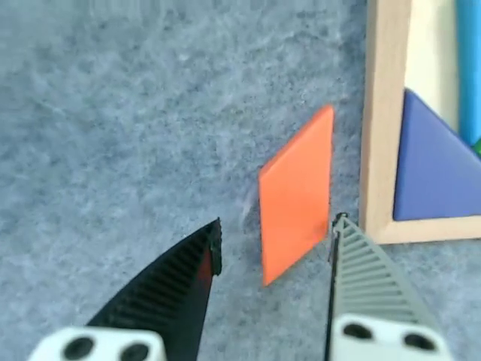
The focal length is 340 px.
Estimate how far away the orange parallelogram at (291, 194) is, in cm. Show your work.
Real span ≈ 2.6 cm
Edges: (258, 193), (329, 196)
Span in pixels = √((329 - 258)² + (196 - 193)²) = 71 px
Distance = focal length × real span / span in pixels = 340 × 2.6 / 71 = 12.5 cm
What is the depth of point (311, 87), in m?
0.117
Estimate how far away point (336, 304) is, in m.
0.082
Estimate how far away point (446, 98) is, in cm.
11.5
